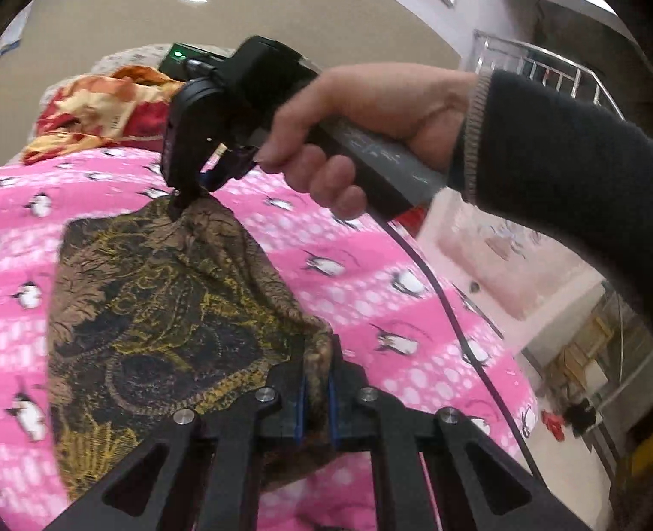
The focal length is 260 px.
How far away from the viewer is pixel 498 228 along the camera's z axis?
47.6cm

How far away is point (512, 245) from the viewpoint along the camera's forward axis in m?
0.455

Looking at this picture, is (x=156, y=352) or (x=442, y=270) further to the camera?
(x=442, y=270)

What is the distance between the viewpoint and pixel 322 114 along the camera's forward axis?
119 mm

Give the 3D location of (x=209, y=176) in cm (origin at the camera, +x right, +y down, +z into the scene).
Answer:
(-10.1, -7.8, 20.5)

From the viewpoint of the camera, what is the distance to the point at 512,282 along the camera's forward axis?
466 mm

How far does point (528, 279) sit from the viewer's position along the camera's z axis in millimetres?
434

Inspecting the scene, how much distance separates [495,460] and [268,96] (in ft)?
0.575

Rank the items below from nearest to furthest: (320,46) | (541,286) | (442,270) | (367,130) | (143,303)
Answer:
1. (367,130)
2. (143,303)
3. (541,286)
4. (442,270)
5. (320,46)

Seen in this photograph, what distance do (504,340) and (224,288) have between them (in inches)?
23.51

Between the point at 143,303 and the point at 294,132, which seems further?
the point at 143,303

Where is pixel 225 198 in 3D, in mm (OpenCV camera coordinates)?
(-151, -101, 367)

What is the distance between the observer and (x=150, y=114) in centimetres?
55.1

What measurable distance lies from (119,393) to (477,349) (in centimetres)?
39.8

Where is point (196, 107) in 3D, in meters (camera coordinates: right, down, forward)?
(-0.068, -0.085, 0.110)

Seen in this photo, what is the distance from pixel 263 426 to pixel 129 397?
0.321 feet

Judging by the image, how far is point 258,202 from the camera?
1.314ft

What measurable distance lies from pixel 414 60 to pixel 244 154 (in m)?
1.971

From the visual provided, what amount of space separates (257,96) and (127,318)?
15.9 cm

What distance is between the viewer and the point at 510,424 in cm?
23.1

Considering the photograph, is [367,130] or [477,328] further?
[477,328]

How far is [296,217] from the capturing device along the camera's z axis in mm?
398

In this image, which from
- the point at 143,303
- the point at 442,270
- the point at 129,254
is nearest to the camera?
the point at 143,303
